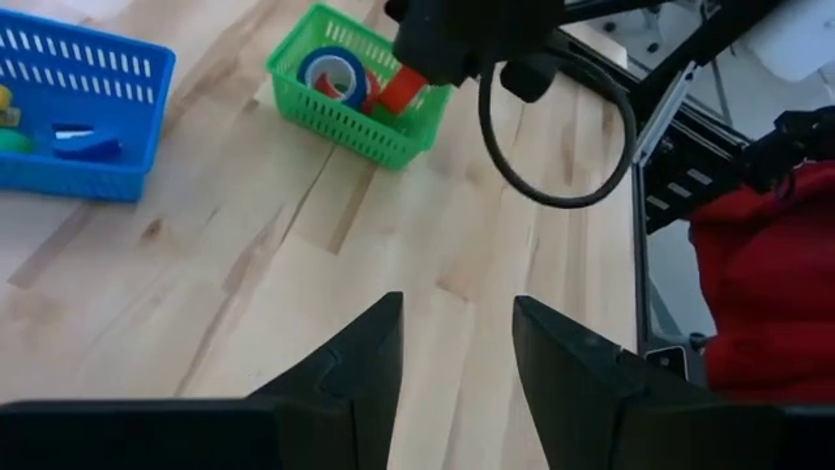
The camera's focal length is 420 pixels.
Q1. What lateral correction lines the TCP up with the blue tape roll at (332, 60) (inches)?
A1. left: 3.8

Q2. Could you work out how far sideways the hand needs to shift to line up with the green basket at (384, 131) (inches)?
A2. left: 1.8

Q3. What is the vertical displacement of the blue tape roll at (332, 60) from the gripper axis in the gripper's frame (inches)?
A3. up: 3.1

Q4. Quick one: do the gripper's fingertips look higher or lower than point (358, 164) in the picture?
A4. lower

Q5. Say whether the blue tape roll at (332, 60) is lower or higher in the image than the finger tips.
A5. higher

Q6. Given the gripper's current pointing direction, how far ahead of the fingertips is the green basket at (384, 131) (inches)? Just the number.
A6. 12.0

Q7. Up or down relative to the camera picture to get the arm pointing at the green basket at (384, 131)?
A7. up

